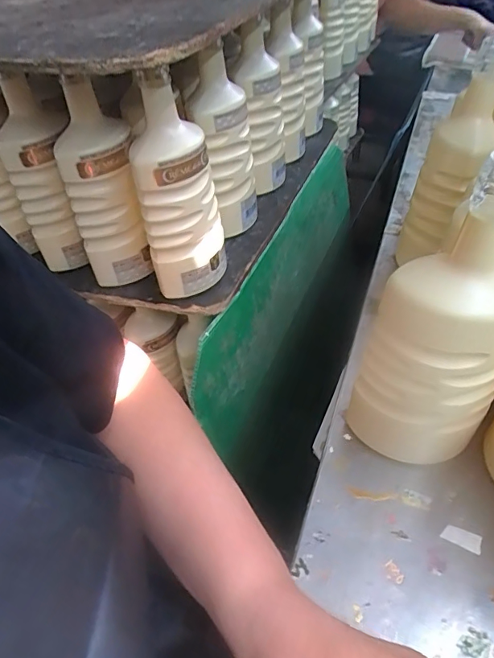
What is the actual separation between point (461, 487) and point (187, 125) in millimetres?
414

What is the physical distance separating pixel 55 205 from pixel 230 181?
209 millimetres

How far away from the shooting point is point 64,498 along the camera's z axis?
8.64 inches

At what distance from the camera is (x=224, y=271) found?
1.872 feet

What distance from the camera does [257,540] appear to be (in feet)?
0.891

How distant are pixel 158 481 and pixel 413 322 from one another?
0.198 m

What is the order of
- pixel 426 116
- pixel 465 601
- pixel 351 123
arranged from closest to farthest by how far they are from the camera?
pixel 465 601
pixel 426 116
pixel 351 123

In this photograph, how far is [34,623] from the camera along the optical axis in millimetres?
181

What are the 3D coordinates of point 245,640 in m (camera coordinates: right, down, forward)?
(-0.001, 0.158, 0.230)

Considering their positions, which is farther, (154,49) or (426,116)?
(426,116)

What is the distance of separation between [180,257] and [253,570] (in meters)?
0.336

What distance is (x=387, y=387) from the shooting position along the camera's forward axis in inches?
13.93

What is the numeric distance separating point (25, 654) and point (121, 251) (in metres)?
0.425

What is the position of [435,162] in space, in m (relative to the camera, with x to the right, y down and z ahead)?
(0.191, -0.169, 0.460)

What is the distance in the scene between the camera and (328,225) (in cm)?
76.8

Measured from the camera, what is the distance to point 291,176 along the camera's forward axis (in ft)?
2.326

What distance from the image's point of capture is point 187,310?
53.2 cm

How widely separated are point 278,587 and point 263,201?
1.758 ft

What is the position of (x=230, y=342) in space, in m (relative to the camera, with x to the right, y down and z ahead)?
(-0.021, 0.017, 0.573)

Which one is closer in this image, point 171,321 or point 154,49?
point 154,49

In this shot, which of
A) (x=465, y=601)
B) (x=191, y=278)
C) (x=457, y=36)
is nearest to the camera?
(x=465, y=601)

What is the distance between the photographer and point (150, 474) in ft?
0.952

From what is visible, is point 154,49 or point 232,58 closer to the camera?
point 154,49
